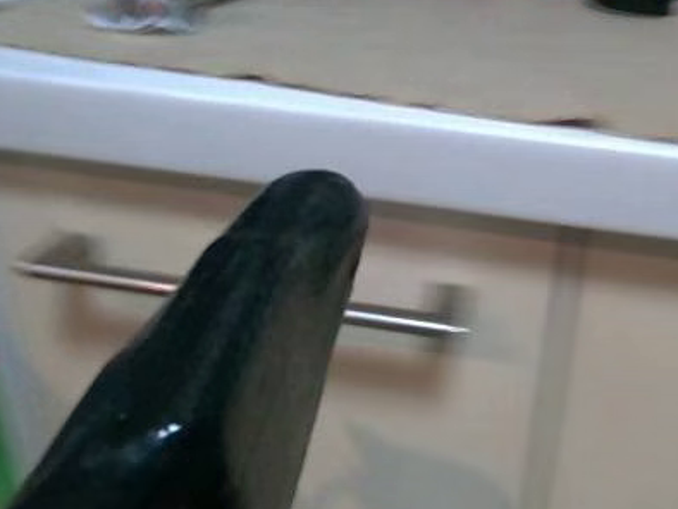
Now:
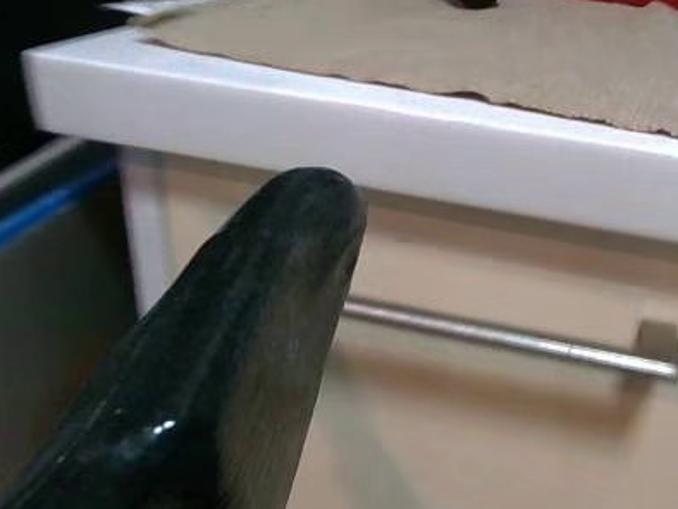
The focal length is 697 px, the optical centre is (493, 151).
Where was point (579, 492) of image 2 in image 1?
[400, 447]
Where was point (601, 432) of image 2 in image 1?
[411, 390]
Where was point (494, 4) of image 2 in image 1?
out of view
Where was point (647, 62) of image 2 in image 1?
[465, 42]
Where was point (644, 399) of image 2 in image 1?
[441, 357]
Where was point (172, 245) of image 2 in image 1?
out of view
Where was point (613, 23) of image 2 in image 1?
[460, 3]
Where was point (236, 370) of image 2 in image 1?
on the gripper
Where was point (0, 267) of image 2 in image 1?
out of view
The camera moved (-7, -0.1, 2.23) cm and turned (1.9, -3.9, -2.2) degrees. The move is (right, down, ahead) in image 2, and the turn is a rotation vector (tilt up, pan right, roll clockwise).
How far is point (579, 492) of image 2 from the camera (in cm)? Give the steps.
In image 1: (400, 447)
Lens distortion: small
With the camera's turn undone = (400, 447) rotated by (-1.9, 3.9, 2.2) degrees = (435, 469)
Shift in x = 435 - 579 = -144 px
Pixels from centre = 435 - 493 = -58 px
Depth = (focal length × move right - pixels from centre × move ahead) / shift = (697 × (-7) - (-58) × 2.23) / (-144) = (-4879 - (-129.34)) / (-144) = -4749.66 / (-144) = 33.0 cm
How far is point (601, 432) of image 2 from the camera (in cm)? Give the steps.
In image 1: (411, 390)
Lens distortion: small
With the camera's turn undone = (411, 390) rotated by (-1.9, 3.9, 2.2) degrees = (449, 412)
Shift in x = 449 - 601 = -152 px
Pixels from centre = 449 - 493 = -44 px
Depth = (focal length × move right - pixels from centre × move ahead) / shift = (697 × (-7) - (-44) × 2.23) / (-152) = (-4879 - (-98.12)) / (-152) = -4780.88 / (-152) = 31.5 cm
